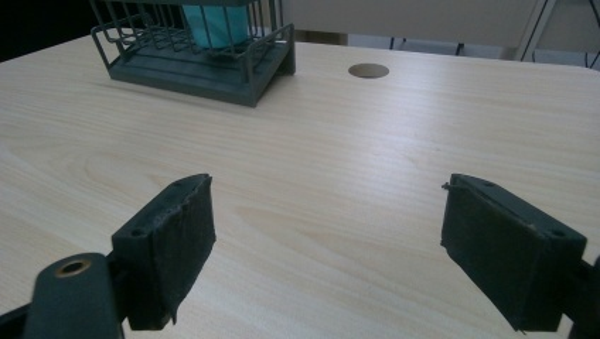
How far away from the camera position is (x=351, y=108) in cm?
31.0

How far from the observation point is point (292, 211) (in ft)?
0.684

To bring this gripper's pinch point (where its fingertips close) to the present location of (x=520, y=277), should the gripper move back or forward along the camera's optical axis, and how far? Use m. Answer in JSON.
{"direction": "back", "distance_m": 0.044}

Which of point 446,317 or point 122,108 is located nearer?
point 446,317

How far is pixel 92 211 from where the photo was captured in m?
0.218

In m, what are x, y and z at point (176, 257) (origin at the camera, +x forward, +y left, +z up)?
(0.073, 0.029, -0.021)

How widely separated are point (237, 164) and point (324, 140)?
0.257 ft

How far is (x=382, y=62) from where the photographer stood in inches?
15.68

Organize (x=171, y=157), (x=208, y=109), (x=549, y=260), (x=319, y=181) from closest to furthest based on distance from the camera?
(x=549, y=260), (x=319, y=181), (x=171, y=157), (x=208, y=109)

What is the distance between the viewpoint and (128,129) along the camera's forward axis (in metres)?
0.304

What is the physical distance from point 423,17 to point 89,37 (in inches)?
53.16

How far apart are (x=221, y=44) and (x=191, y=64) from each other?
0.194ft

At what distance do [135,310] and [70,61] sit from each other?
554 millimetres

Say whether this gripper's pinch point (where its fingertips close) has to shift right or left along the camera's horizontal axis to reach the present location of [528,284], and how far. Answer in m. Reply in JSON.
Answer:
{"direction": "right", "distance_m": 0.041}

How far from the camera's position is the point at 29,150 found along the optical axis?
0.284 m

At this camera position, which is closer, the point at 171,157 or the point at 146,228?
the point at 146,228

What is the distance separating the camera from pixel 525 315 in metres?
0.068

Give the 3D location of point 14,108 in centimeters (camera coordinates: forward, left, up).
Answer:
(35.5, 33.0, 7.1)

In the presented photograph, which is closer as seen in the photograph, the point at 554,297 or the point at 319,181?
the point at 554,297

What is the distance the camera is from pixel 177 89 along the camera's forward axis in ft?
1.179

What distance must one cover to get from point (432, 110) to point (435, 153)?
0.232ft

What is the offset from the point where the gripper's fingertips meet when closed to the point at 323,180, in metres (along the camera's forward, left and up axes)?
(0.118, -0.009, -0.002)

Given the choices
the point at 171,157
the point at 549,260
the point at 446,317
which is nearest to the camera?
the point at 549,260

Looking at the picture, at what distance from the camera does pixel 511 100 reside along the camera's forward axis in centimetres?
30.7

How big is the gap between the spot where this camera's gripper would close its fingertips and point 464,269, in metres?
0.051

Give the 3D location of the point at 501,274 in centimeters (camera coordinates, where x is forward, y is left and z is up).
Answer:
(7.4, -4.9, -2.6)

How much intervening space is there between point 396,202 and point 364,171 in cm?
3.8
